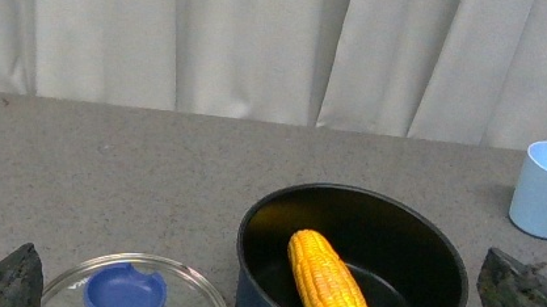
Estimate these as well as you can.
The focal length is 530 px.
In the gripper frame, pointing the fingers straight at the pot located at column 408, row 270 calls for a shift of 16.2 centimetres right and 23.2 centimetres down.
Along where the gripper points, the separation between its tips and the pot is 26.3 centimetres.
